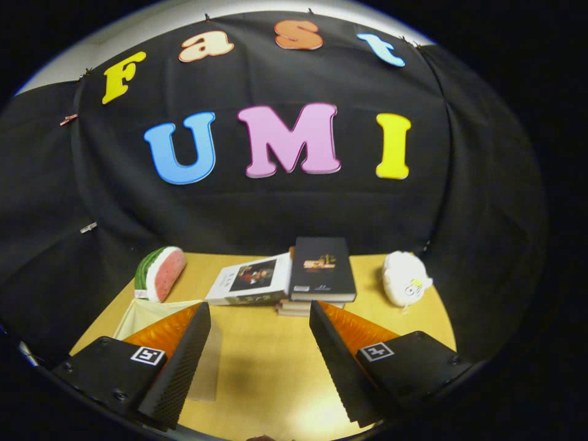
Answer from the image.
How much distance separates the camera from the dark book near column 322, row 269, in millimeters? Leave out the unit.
541
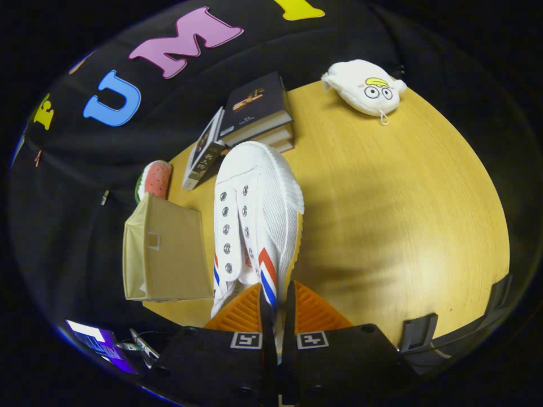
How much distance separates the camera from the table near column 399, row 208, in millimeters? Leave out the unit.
254
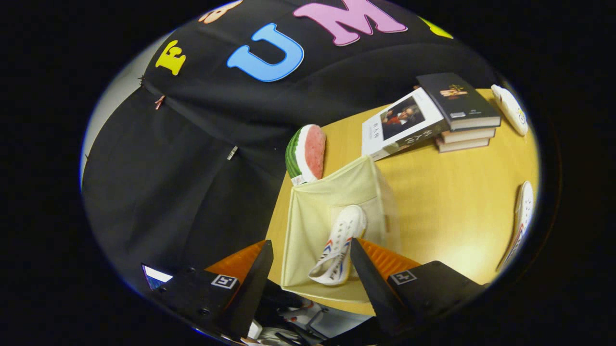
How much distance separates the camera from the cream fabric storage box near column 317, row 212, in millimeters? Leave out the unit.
405
